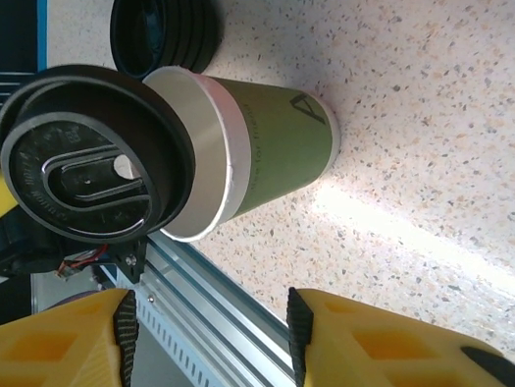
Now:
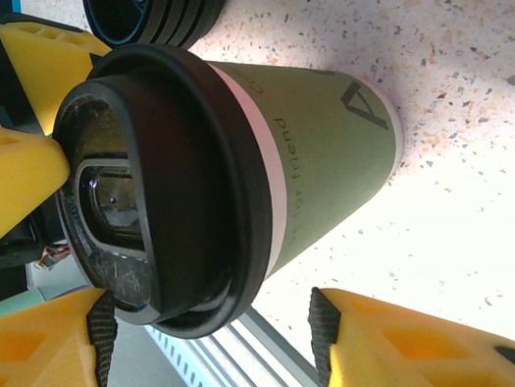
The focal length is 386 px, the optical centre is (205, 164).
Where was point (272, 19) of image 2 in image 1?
[249, 58]
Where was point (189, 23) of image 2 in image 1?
[190, 63]
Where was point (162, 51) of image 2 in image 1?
moved
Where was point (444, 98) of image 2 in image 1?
[360, 103]
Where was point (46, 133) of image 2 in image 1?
hidden
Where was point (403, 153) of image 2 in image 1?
[340, 144]
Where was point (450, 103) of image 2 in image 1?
[364, 106]
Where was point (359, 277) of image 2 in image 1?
[319, 242]
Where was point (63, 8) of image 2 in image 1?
[86, 58]
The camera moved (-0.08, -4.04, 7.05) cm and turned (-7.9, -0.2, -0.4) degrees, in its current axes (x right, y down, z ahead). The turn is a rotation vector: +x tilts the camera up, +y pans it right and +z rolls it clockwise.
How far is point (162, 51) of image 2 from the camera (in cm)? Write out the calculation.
In image 1: it moved, so can't triangulate
Depth by eye: about 9.8 cm
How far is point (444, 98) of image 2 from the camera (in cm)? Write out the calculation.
In image 1: (360, 103)
Lens distortion: small
Corrected for the turn = (360, 103) rotated by (7.9, 0.2, 0.4) degrees = (367, 48)
Shift in x = 367 - 444 = -77 px
Pixels from centre = 367 - 205 = 162 px
Depth = (focal length * move right - pixels from centre * move ahead) / shift = (386 * (-0.08) - 162 * 7.05) / (-77) = (-30.88 - 1142.1) / (-77) = -1172.98 / (-77) = 15.2 cm
